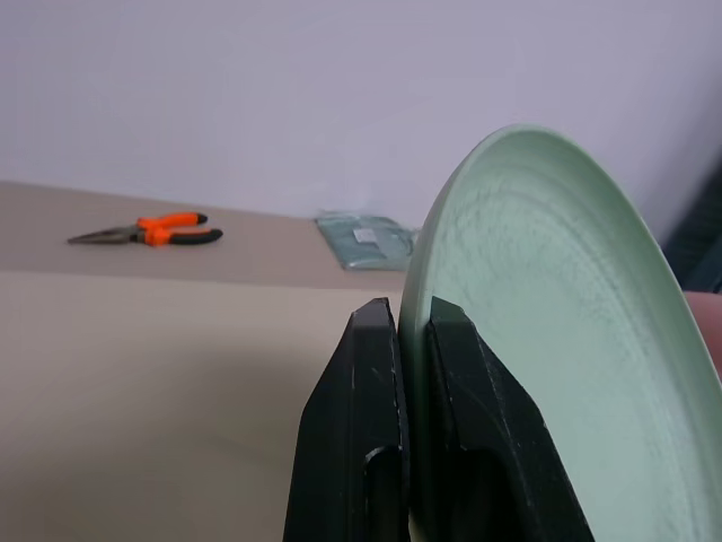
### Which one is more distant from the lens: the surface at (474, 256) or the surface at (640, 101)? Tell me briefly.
My answer is the surface at (640, 101).

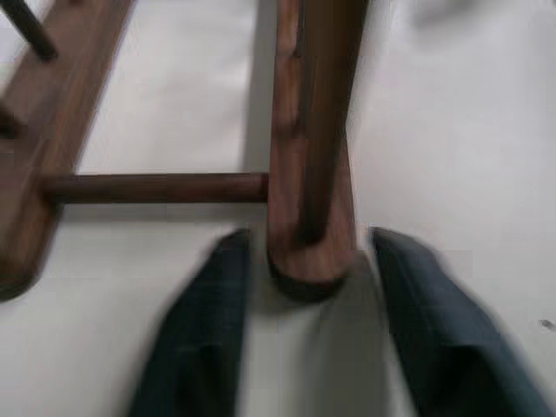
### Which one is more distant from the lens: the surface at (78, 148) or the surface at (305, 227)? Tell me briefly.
My answer is the surface at (78, 148).

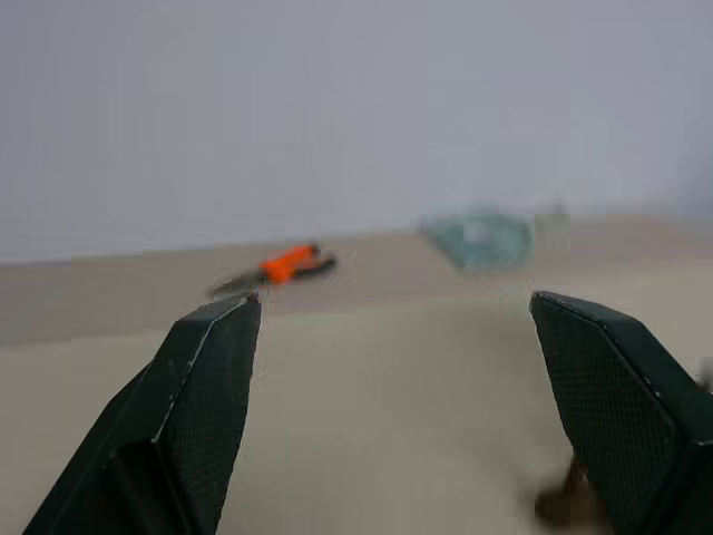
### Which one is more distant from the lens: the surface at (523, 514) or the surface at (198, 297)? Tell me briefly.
My answer is the surface at (198, 297).

